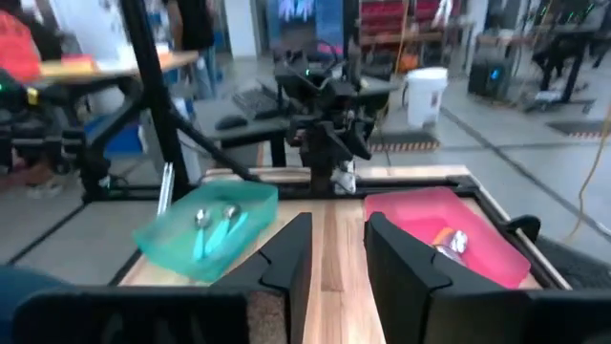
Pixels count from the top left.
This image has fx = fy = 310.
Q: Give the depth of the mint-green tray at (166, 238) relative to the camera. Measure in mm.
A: Its depth is about 661mm.
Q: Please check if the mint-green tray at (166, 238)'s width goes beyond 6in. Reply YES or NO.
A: YES
